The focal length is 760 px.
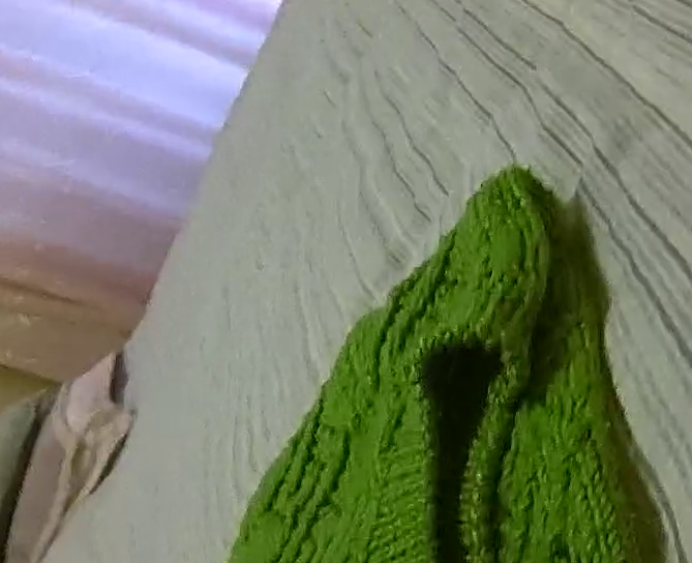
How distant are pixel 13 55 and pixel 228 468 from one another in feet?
5.140

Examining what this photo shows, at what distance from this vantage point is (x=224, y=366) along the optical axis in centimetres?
67.1

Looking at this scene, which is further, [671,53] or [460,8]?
[460,8]

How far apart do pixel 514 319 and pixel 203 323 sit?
2.289ft

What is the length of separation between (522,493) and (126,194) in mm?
1934

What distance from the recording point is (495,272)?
20.8 cm

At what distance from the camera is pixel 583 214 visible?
230 millimetres

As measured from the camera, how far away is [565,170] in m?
0.251

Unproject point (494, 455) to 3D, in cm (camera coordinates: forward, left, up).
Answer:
(17.6, -3.5, -4.1)

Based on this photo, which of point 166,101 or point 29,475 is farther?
point 166,101

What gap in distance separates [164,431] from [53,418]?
48.0cm

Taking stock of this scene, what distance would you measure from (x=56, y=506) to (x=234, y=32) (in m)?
1.166

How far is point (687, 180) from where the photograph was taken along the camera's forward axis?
18.7 centimetres

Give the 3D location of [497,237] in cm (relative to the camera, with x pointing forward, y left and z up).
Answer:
(22.0, -4.3, 1.3)

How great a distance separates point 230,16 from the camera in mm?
1762

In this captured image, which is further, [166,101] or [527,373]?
[166,101]

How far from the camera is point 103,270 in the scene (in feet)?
6.837

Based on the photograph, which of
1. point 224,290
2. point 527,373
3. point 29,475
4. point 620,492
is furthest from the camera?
point 29,475

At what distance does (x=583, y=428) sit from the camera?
0.559ft

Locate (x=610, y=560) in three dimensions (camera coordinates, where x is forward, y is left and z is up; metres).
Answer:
(0.141, -0.054, -0.055)

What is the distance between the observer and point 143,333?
1480 millimetres

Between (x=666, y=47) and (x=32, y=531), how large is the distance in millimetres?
1266

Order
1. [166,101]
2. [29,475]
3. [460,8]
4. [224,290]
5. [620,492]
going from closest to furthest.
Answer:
[620,492]
[460,8]
[224,290]
[29,475]
[166,101]
